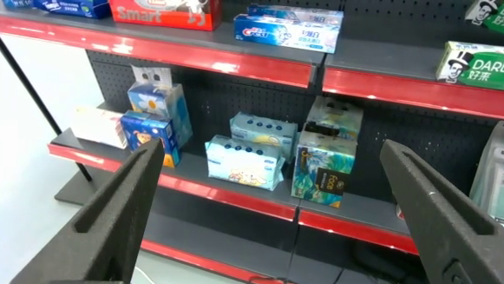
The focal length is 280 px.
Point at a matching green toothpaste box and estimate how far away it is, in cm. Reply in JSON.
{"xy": [480, 65], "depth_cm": 41.7}
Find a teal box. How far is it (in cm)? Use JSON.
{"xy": [245, 161], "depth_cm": 76.3}
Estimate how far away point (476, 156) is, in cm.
78.6
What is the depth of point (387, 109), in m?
0.781
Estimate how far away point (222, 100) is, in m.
0.913
